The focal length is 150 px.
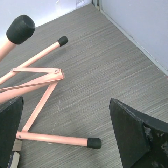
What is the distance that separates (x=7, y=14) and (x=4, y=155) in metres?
0.491

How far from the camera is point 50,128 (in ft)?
1.022

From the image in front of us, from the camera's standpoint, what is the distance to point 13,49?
1.508ft

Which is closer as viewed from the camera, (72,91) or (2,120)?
(2,120)

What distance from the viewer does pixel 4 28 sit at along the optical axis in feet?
1.608

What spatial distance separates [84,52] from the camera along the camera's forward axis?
0.414m

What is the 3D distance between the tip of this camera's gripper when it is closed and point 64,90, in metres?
0.211

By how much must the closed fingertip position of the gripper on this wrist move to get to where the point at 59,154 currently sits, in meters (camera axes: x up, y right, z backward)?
(-0.116, -0.027, -0.135)

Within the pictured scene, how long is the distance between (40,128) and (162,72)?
0.960ft

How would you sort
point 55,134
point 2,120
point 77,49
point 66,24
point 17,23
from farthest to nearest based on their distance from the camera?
point 66,24
point 77,49
point 55,134
point 17,23
point 2,120

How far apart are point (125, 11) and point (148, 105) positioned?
259mm

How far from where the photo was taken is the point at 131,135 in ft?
0.342

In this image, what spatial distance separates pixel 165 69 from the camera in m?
0.365

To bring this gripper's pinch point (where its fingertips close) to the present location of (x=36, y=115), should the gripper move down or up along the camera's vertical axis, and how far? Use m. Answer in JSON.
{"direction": "down", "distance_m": 0.046}

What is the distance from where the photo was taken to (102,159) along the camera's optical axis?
0.271m

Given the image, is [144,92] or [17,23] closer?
[17,23]

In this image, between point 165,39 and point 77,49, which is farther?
point 77,49

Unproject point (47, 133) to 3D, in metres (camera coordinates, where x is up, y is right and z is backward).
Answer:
(-0.103, -0.076, -0.307)

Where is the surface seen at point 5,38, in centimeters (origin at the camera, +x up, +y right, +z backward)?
(4.4, -7.6, -14.0)

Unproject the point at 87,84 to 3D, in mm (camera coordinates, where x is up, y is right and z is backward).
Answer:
(-2, 8, -357)

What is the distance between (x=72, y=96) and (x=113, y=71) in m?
0.115

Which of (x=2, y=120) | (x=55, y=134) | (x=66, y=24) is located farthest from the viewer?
(x=66, y=24)

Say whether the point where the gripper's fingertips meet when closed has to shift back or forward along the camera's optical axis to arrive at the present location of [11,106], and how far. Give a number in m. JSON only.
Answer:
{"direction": "back", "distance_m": 0.031}

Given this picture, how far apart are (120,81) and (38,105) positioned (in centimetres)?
18.9

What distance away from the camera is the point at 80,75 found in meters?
0.375

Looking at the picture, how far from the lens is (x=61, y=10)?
535 mm

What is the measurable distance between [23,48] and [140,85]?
0.351 m
